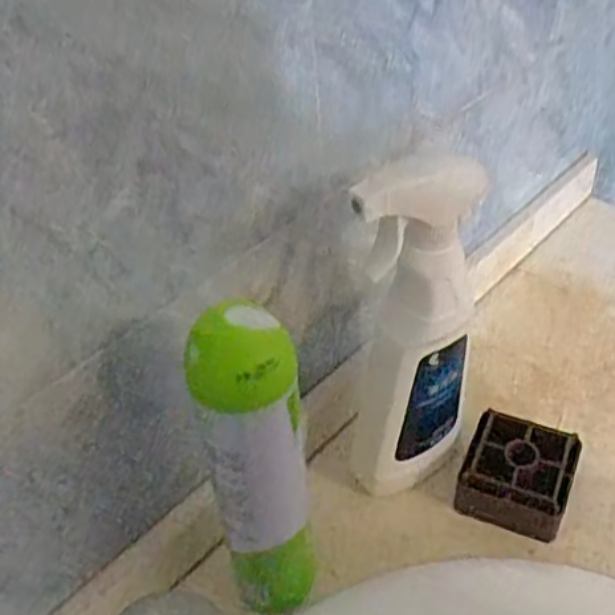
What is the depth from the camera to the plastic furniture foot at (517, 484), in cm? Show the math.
Edge pixels: (463, 458), (570, 490)
Physical span across the view ≈ 8.3 cm
Apparent span = √((570 − 463)² + (490 − 458)²) = 112 px
Focal length ≈ 750 px
Distance from the camera = focal length × physical span ÷ apparent span = 750 × 8.3 ÷ 112 = 55.6 cm
